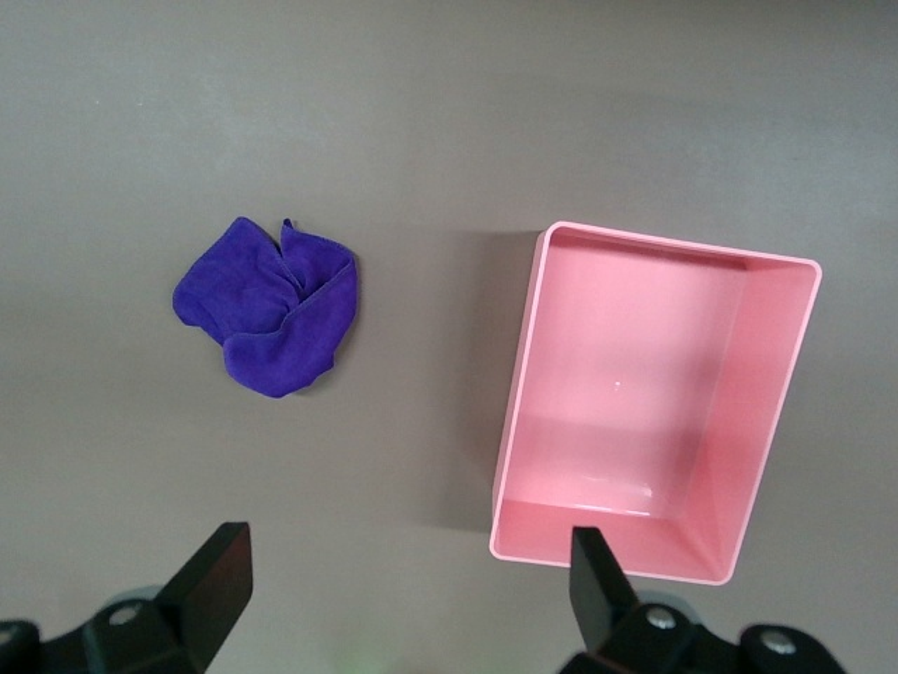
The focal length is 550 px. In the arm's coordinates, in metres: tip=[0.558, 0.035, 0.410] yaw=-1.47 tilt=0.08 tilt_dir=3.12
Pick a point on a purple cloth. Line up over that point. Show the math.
Purple cloth: at (278, 308)
Spot straight below the gripper: (442, 318)
Error right in the image ≈ -0.162 m
Error up in the image ≈ 0.016 m
Image right, in the arm's axes = (cos(yaw), sin(yaw)) = (cos(-1.47), sin(-1.47)) = (0.101, -0.995)
Image up, in the arm's axes = (-sin(yaw), cos(yaw)) = (0.995, 0.101)
Move = error right × image right + error up × image up = -0.162 × (0.101, -0.995) + 0.016 × (0.995, 0.101) = (0.000, 0.163) m
Target = tip + move = (0.558, 0.035) + (0.000, 0.163) = (0.558, 0.198) m
Distance to move = √(0.000² + 0.163²) = 0.163 m
Lined up before the move (within 0.02 m)? 0.163 ≥ 0.02, so no
